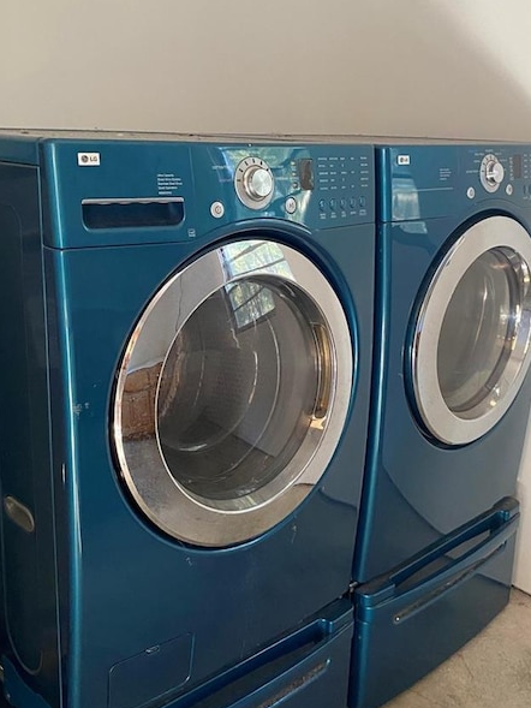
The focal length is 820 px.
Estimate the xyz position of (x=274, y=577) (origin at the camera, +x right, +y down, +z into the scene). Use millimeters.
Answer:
(15, 378, 1405)

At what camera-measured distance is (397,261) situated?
4.72ft

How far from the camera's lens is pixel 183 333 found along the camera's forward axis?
129cm

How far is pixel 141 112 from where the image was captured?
2.00 metres

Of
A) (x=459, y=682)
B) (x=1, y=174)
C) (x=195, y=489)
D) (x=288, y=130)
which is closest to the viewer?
(x=1, y=174)

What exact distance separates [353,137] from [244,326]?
0.60 meters

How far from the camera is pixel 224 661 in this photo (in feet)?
4.51

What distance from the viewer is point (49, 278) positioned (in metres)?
1.03

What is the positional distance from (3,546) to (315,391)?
558mm

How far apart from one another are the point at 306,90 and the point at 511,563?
1.40 metres

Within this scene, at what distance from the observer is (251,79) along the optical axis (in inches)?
87.8

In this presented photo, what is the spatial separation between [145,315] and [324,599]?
2.36ft

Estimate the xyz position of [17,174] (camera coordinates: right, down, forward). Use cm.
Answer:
(-32, -23, 105)

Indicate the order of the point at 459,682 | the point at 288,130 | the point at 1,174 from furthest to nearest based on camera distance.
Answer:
1. the point at 288,130
2. the point at 459,682
3. the point at 1,174

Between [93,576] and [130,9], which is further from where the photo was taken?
[130,9]

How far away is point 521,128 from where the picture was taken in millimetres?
1944

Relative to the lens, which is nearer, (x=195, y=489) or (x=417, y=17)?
(x=195, y=489)

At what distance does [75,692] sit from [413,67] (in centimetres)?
173

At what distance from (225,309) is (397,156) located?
411 mm

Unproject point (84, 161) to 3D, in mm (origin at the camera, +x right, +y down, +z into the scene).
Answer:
(-222, -236, 1008)

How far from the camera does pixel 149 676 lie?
1.27 metres

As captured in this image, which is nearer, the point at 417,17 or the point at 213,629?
the point at 213,629

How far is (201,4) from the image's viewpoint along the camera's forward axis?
6.79ft
